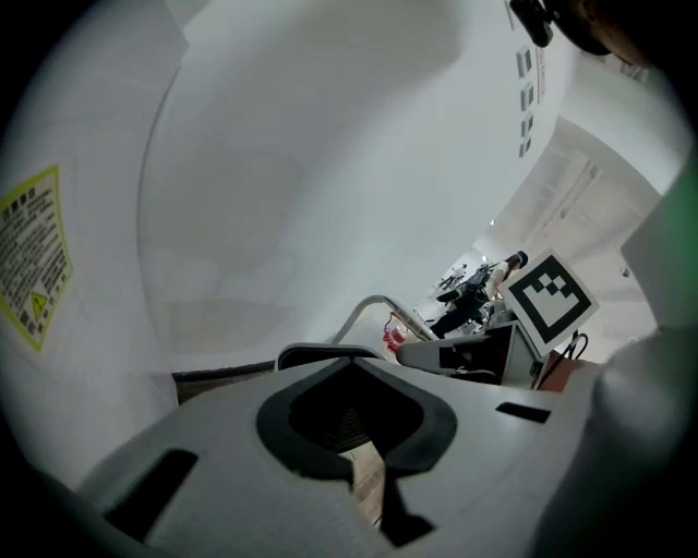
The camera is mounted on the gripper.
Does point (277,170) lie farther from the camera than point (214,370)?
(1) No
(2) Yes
(1)
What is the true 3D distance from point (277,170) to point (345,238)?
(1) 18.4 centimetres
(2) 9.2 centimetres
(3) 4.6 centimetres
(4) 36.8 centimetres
(1)
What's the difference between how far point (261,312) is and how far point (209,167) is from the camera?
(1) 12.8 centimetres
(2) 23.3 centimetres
(2)
